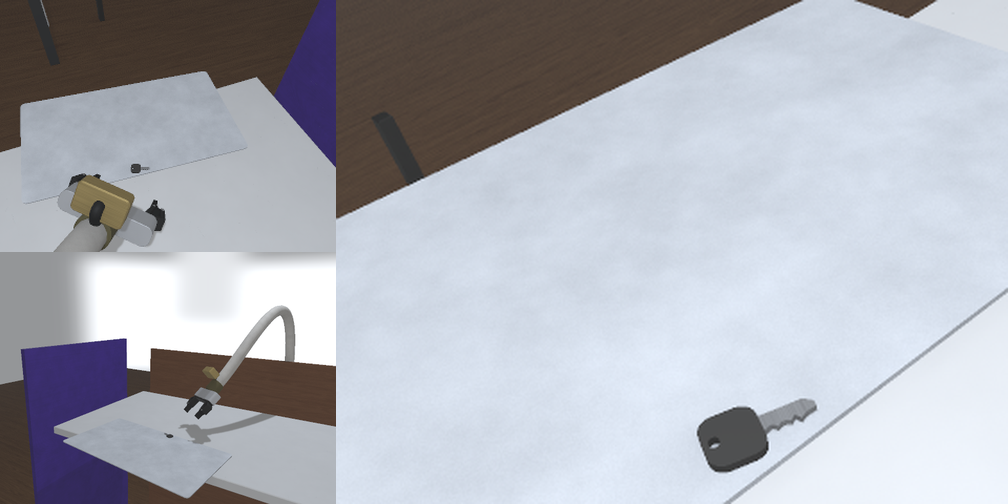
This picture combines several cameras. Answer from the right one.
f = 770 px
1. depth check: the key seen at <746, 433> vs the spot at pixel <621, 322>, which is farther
I think the spot at pixel <621, 322>.
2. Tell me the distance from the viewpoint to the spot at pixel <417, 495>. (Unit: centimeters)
Roughly 25.5 centimeters.
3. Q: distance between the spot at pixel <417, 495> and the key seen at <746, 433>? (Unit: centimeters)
About 10.8 centimeters, straight-line.
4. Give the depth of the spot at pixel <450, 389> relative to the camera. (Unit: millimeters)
The depth is 289 millimeters.
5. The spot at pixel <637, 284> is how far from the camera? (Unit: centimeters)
About 31.1 centimeters.
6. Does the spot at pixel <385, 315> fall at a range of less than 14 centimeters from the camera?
no
